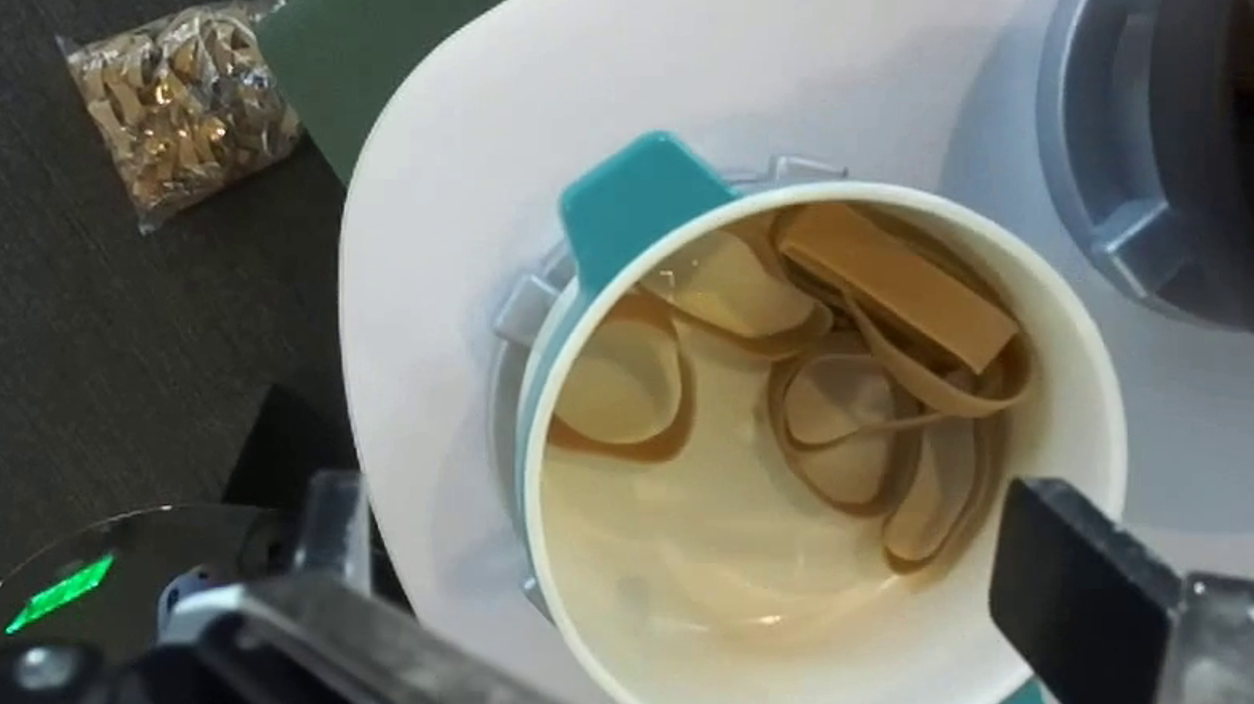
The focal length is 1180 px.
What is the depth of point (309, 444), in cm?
110.8
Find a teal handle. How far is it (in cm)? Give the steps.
Location: (649, 191)
Edges: (570, 247), (699, 160)
Size in pixels = √((699 − 570)² + (247 − 160)²) = 156 px
Physical size ≈ 3.0 cm
Depth = focal length × physical size ÷ size in pixels = 1180 × 3.0 ÷ 156 = 22.7 cm
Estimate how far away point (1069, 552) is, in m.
0.146
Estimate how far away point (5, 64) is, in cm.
110.4
